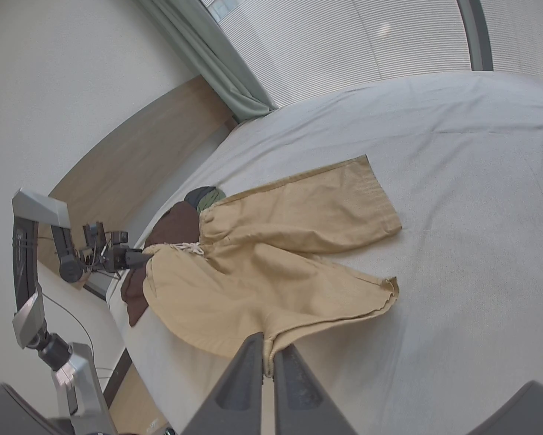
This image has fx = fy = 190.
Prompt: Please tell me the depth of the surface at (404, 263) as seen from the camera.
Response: 233 millimeters

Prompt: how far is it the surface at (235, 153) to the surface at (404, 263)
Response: 856 millimeters

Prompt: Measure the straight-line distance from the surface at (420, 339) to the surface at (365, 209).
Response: 219 millimeters

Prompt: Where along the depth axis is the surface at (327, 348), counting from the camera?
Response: 210 millimeters

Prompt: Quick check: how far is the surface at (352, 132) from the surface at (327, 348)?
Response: 572 millimeters

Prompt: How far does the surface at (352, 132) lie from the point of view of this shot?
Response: 546 millimeters

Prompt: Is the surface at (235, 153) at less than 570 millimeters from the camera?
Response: no

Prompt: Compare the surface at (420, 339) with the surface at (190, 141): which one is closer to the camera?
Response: the surface at (420, 339)

